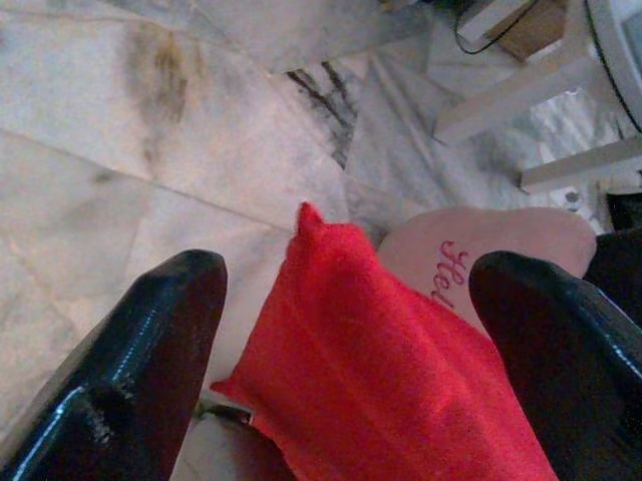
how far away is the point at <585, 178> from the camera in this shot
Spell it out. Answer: thirty-four inches
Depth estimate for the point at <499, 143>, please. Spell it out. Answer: thirty-eight inches
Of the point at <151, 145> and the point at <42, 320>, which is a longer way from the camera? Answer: the point at <151, 145>
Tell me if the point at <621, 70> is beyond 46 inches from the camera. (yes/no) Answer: no
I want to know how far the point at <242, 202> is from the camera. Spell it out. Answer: twenty-seven inches
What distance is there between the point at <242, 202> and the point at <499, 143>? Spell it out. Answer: twenty-six inches
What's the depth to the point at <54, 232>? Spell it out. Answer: twenty-two inches
